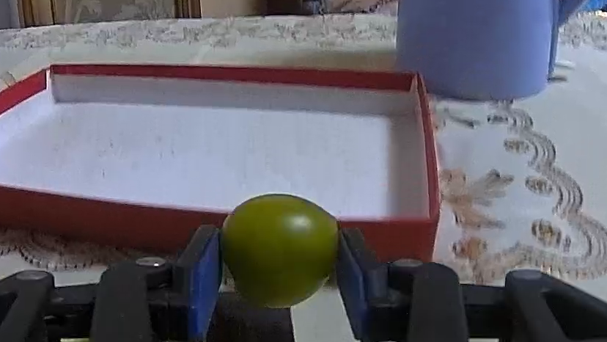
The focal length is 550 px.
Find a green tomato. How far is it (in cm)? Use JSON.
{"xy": [279, 244], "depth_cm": 13.1}
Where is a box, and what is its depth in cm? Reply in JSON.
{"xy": [112, 154], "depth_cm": 36.5}
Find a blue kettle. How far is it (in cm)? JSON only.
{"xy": [483, 12], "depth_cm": 42.1}
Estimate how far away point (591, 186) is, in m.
0.297
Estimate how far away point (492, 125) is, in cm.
38.5
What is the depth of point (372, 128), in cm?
38.5
